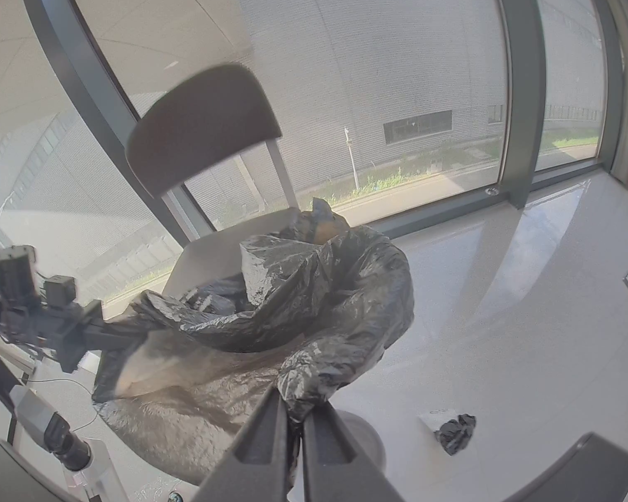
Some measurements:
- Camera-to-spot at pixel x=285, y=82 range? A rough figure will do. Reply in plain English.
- Maybe 60 cm.
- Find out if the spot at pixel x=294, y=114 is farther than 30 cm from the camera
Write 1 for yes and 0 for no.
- 1
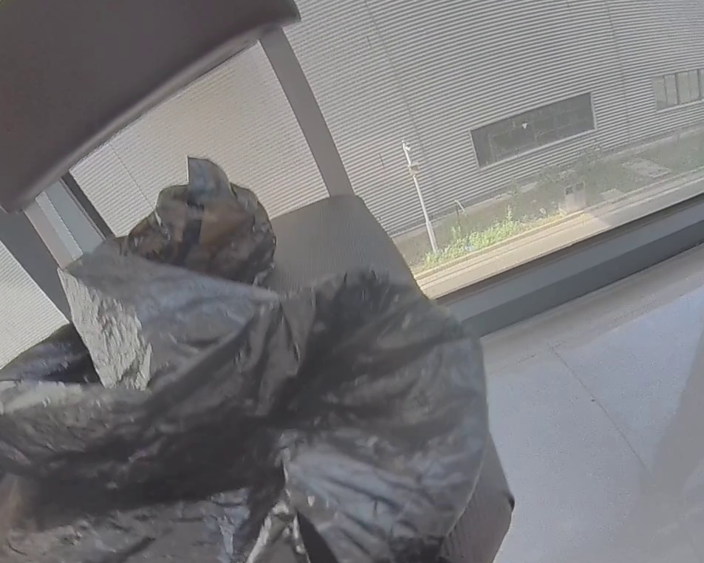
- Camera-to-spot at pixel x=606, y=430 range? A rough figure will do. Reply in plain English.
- Maybe 50 cm.
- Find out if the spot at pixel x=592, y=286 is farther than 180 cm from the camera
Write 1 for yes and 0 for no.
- 0
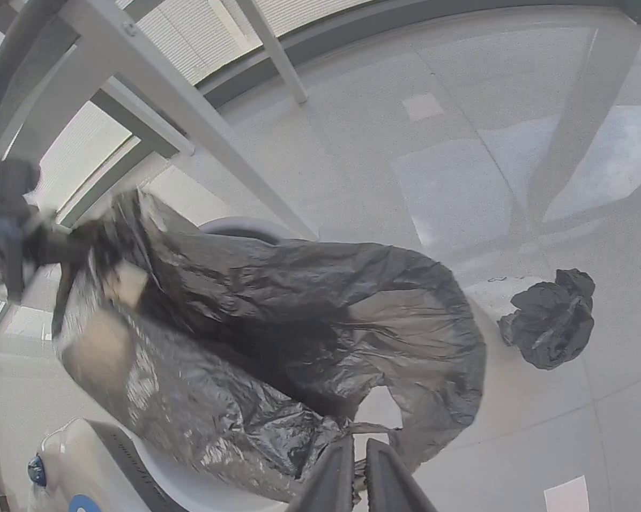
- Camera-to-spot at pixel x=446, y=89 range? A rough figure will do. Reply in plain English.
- Maybe 47 cm.
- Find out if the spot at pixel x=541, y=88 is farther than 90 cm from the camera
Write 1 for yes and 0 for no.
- 0
